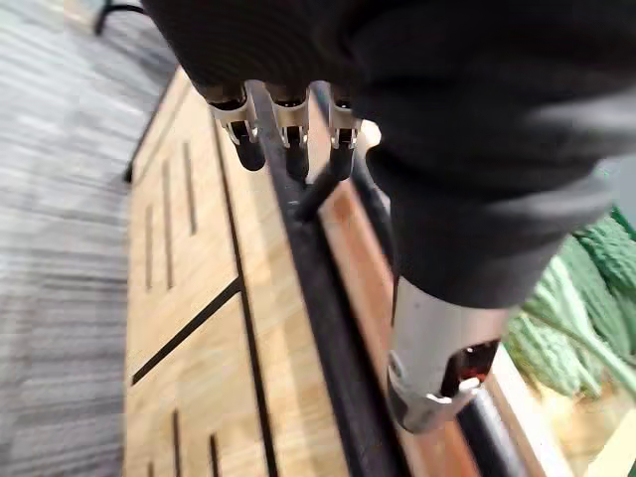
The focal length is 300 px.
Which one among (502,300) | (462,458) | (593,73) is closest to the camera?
(593,73)

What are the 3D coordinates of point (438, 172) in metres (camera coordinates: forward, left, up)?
(0.055, -0.021, 0.014)

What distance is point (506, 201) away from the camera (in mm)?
52

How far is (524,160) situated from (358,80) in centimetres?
4.0

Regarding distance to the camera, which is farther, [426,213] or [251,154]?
[251,154]

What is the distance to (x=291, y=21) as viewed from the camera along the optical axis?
0.063 m

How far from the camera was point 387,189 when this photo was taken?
0.065 metres

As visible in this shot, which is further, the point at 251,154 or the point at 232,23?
the point at 251,154

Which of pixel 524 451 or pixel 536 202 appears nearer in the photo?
pixel 536 202

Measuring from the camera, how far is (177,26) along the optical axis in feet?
0.229

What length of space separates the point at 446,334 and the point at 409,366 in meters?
0.017

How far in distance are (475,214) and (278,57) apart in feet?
0.195

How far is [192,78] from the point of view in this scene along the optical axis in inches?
3.54

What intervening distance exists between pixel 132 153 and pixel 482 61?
3.592 ft

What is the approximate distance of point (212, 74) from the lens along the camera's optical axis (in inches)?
3.32

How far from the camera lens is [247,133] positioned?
149 millimetres

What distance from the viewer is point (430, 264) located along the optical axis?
0.211 ft

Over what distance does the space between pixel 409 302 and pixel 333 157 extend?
12.2cm

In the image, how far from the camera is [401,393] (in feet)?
0.293

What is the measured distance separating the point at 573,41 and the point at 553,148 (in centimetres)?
1.4

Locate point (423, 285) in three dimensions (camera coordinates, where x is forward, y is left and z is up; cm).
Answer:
(6.8, -2.2, -0.9)

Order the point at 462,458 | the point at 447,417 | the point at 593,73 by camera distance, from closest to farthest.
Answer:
the point at 593,73 → the point at 447,417 → the point at 462,458

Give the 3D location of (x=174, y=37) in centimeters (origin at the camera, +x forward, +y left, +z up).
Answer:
(7.4, 3.7, 5.2)
